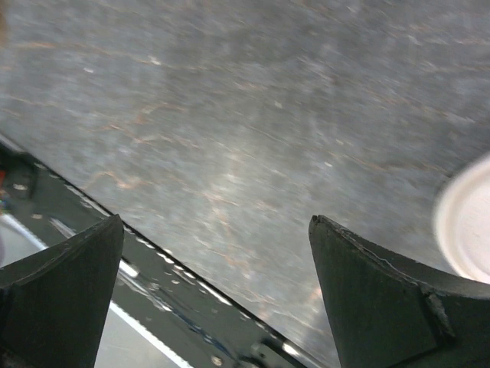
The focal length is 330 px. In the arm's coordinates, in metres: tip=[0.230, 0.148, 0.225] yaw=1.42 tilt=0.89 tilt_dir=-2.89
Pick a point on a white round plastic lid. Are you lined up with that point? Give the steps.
White round plastic lid: pixel (489, 210)
Going straight down, the gripper lands at: (308, 183)
Offset right in the picture ≈ 0.125 m
Offset up in the picture ≈ -0.001 m
Picture right, in the arm's axes = (cos(yaw), sin(yaw)) = (cos(1.42), sin(1.42)) = (0.150, 0.989)
Picture up, in the arm's axes = (-sin(yaw), cos(yaw)) = (-0.989, 0.150)
Move = offset right · picture right + offset up · picture up = 0.125 · (0.150, 0.989) + (-0.001) · (-0.989, 0.150) = (0.020, 0.123) m
Target = tip + move = (0.230, 0.148) + (0.020, 0.123) = (0.250, 0.271) m
Length of the move = √(0.020² + 0.123²) = 0.125 m
Lined up (within 0.02 m)? 0.125 ≥ 0.02, so no
